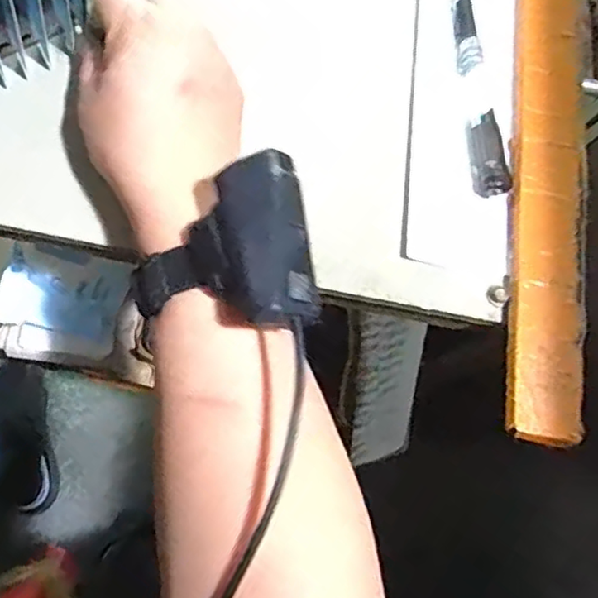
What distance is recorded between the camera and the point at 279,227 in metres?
0.248

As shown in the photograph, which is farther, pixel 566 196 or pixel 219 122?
pixel 566 196

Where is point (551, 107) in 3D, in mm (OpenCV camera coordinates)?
(142, -113, 382)

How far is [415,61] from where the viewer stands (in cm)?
39.3

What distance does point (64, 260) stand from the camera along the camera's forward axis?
46.2 centimetres

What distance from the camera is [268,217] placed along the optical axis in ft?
0.811

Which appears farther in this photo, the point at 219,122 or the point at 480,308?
the point at 480,308

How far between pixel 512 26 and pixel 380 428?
30.6 cm

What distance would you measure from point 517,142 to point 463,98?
4.4cm

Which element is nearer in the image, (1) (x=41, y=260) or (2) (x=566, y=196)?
(2) (x=566, y=196)

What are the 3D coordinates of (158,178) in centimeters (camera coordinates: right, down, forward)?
(-6.6, -5.7, 27.8)

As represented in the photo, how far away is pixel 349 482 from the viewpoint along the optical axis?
0.881ft

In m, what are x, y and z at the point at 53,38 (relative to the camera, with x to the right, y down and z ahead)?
(-0.149, -0.159, 0.345)

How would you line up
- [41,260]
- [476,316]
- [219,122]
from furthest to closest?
[41,260], [476,316], [219,122]

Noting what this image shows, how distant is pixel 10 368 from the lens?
1013mm

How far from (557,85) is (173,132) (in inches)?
9.52

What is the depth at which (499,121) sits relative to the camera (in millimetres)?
383

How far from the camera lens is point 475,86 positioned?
0.388m

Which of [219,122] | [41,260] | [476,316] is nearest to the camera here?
[219,122]

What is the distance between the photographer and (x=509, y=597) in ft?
1.883

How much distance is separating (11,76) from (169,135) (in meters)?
0.135

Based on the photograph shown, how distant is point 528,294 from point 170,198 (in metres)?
0.191

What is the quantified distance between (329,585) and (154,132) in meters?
0.202
